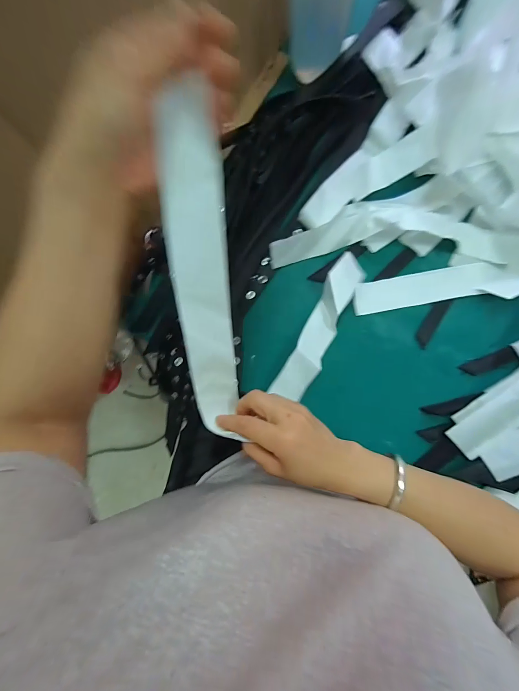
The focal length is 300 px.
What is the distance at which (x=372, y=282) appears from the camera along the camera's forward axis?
1.417 ft

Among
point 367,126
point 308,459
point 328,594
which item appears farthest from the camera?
point 367,126

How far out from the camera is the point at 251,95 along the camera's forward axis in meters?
0.496

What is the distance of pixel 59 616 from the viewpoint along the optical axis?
0.510ft

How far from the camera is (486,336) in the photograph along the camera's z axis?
0.414m

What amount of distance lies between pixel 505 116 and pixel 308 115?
27.4 centimetres

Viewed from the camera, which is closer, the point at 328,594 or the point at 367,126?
the point at 328,594

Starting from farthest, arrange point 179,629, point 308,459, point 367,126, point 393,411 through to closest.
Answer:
1. point 367,126
2. point 393,411
3. point 308,459
4. point 179,629

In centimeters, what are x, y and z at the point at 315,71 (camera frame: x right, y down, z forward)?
(8.7, -42.5, 46.9)

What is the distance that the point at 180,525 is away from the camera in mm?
244

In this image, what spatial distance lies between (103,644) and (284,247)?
41.4 centimetres

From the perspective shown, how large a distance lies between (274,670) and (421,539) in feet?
0.506

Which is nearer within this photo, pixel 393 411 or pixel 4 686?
pixel 4 686

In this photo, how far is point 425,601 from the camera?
20.0 centimetres

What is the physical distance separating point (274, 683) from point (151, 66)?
1.160 feet

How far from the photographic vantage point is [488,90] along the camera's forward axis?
1.425ft

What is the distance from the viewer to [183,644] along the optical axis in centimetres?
16.3

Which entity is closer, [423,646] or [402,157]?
[423,646]

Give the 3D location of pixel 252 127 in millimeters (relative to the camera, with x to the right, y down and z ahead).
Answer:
(-10, -333, 462)

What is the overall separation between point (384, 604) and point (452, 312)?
36.3cm

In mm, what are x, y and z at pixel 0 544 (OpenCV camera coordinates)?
(-150, 115, 175)

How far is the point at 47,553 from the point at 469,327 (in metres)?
0.502

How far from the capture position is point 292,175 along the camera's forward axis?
47.4cm
